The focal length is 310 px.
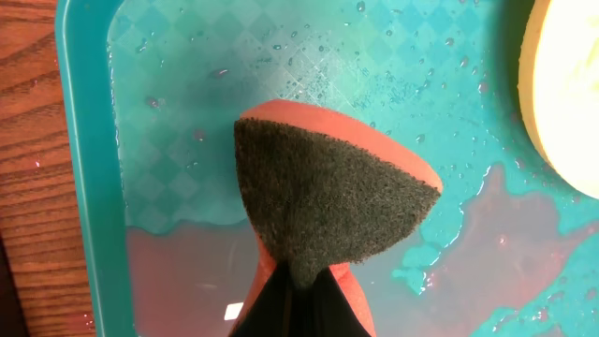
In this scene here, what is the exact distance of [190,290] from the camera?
17.5 cm

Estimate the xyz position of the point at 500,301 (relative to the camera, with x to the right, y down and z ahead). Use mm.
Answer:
(141, 94, 213)

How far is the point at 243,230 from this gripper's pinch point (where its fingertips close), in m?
0.084

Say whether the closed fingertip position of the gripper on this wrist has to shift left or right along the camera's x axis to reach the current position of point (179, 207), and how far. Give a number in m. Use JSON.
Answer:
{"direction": "left", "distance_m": 0.065}

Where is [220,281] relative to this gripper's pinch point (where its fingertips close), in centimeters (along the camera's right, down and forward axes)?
(-4.6, 3.2, 8.1)

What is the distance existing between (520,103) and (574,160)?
5.1 centimetres

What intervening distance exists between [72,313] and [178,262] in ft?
0.214

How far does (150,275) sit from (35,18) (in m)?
0.139

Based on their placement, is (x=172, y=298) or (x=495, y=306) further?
(x=495, y=306)

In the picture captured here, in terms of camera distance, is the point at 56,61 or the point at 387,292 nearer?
the point at 56,61

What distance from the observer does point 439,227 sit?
19.3cm

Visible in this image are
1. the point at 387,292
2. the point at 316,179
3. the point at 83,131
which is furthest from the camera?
the point at 387,292

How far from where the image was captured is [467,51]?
17.5 cm

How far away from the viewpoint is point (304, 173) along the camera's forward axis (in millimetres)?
77

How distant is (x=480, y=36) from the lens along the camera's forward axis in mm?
175

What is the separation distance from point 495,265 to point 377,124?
0.132 metres

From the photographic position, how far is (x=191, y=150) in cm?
16.1

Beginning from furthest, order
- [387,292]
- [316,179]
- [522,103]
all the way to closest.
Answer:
1. [387,292]
2. [522,103]
3. [316,179]

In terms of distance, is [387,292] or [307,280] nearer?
[307,280]

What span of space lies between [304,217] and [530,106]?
16.0 centimetres

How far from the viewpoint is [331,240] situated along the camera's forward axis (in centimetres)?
7.9

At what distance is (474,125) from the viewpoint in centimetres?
18.4

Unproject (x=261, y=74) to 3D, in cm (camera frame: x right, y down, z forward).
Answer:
(-2.0, -5.0, 15.9)

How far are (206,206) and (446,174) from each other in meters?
0.145

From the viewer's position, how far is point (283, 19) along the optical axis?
15.6 cm

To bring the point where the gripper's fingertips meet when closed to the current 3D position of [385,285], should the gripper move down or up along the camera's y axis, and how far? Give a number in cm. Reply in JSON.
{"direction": "down", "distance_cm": 4.1}

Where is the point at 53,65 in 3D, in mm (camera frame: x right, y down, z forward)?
(-119, -50, 145)
